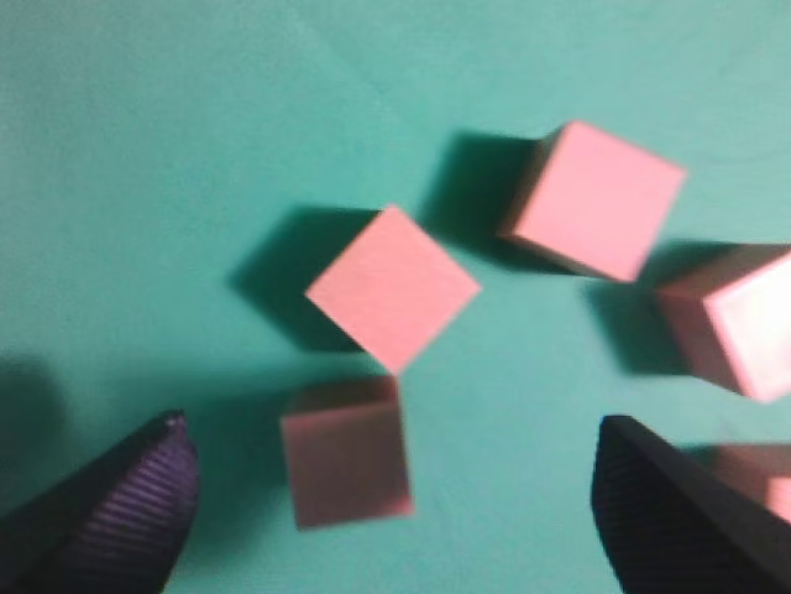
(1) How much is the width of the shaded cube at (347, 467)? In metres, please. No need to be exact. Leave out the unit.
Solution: 0.03
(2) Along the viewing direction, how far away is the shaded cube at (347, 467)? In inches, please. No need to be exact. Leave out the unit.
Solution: 6
